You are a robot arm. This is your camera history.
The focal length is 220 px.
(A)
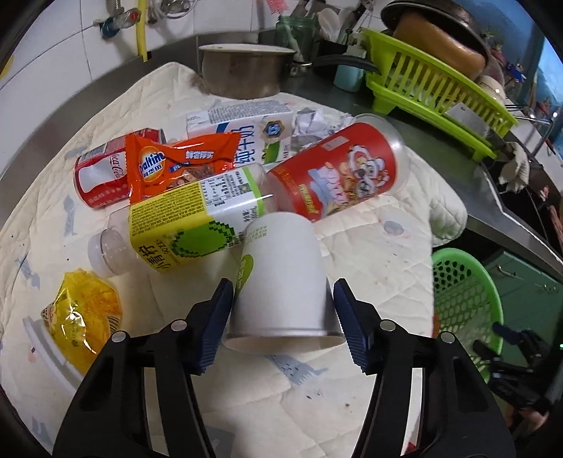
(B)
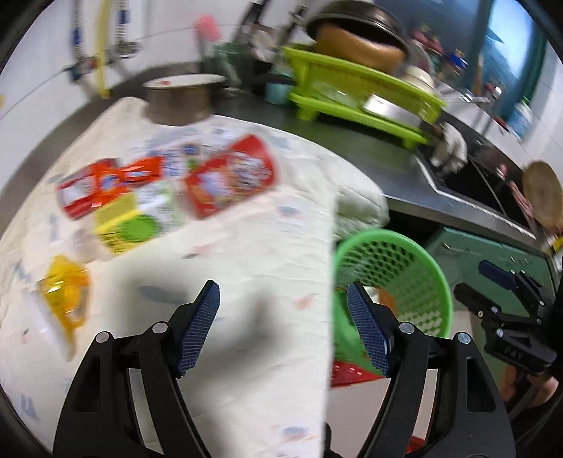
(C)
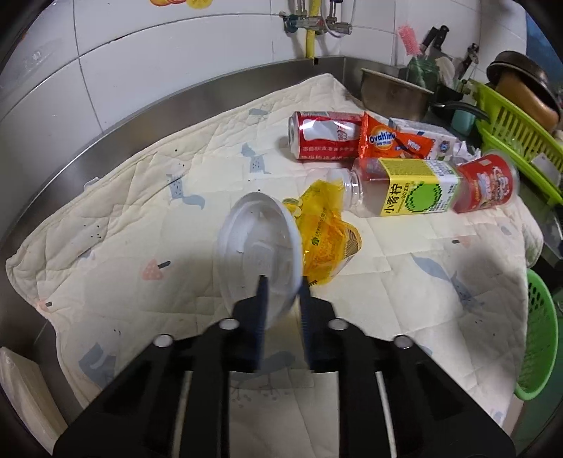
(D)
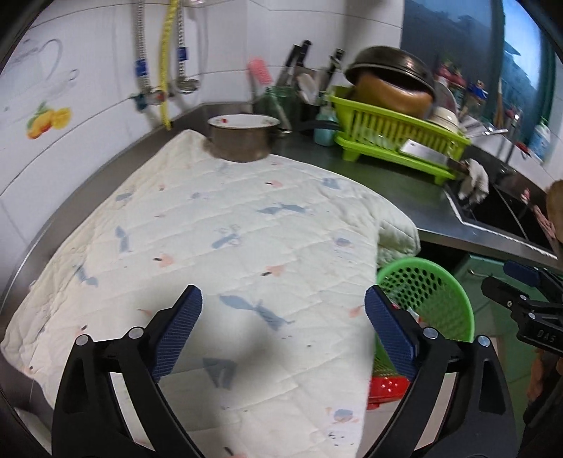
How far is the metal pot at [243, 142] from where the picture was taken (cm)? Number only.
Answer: 48.3
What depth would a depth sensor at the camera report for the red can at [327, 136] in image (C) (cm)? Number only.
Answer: 24.3
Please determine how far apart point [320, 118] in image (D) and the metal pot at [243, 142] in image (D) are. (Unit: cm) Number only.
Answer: 26.5
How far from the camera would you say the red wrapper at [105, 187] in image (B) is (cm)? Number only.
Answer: 20.0
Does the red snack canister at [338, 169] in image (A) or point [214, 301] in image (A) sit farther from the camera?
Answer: red snack canister at [338, 169] in image (A)
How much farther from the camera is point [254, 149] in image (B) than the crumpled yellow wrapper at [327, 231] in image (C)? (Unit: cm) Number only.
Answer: 8.0
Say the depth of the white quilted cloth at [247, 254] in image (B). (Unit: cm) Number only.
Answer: 24.1
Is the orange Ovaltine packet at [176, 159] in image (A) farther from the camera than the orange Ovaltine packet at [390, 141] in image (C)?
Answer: No
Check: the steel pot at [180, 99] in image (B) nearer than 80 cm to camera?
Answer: Yes
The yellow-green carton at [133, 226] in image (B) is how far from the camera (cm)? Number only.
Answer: 19.5
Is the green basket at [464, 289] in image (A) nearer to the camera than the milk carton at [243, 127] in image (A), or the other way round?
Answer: milk carton
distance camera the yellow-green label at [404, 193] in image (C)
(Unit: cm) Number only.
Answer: 18.8
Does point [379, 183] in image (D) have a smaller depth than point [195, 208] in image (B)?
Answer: No
